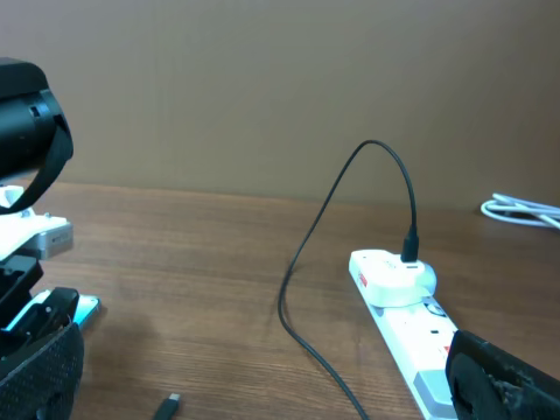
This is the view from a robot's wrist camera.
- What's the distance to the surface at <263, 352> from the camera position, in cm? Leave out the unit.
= 33.7
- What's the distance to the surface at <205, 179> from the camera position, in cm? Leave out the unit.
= 64.8
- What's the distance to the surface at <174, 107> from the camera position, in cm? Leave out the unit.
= 59.5
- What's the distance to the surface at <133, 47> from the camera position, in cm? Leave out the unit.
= 55.8
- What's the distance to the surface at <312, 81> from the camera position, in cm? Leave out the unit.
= 56.9
